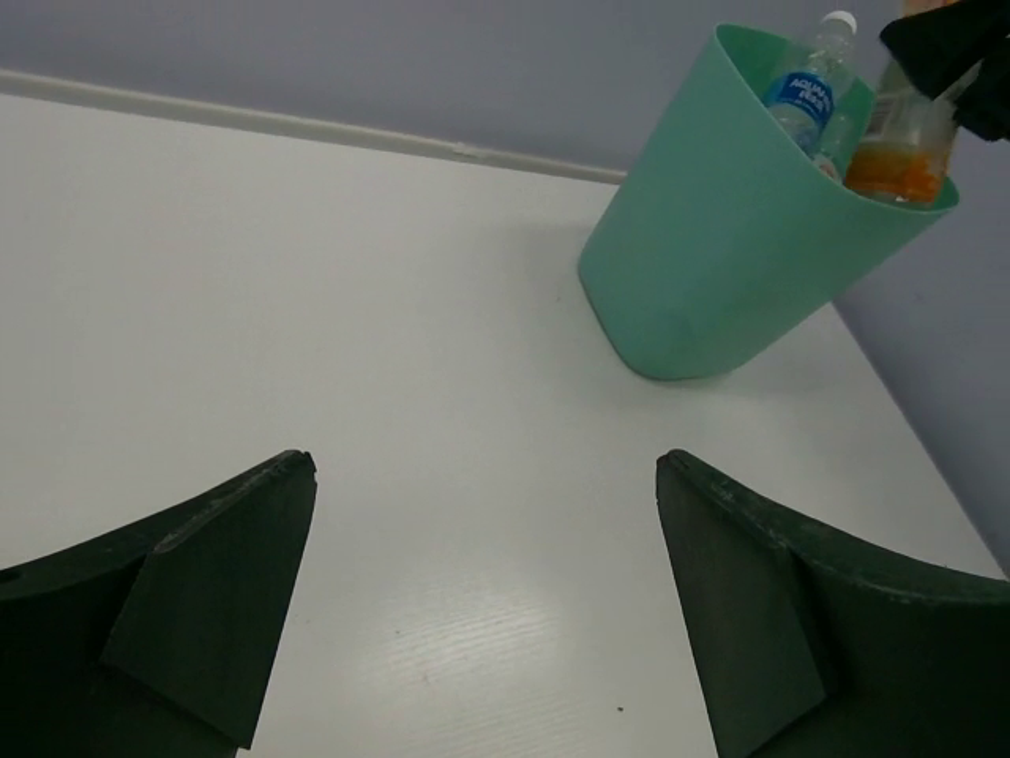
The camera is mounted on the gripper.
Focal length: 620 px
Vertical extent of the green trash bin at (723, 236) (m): 0.25
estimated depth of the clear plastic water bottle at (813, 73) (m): 0.50
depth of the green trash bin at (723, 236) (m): 0.48
